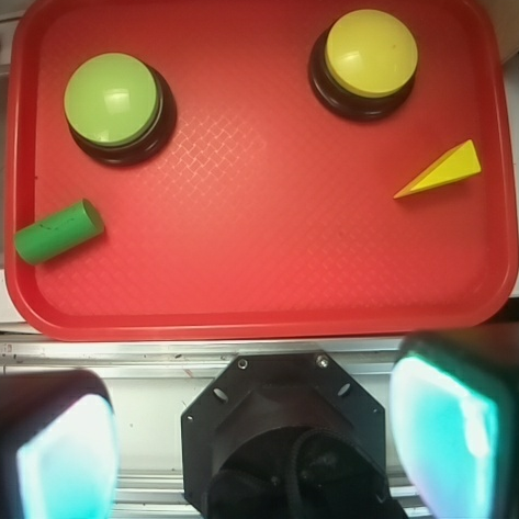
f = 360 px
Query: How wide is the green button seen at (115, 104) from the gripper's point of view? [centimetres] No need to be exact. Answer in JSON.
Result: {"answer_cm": 8}
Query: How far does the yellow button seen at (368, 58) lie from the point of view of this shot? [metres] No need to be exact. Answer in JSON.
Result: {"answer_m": 0.26}
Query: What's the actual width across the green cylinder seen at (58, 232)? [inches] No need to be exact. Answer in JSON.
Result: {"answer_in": 1}
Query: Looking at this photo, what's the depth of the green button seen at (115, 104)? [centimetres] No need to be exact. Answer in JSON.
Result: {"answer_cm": 26}
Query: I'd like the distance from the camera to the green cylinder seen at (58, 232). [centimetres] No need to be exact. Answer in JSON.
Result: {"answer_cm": 26}
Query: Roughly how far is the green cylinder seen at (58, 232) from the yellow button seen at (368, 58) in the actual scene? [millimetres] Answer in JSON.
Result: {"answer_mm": 262}
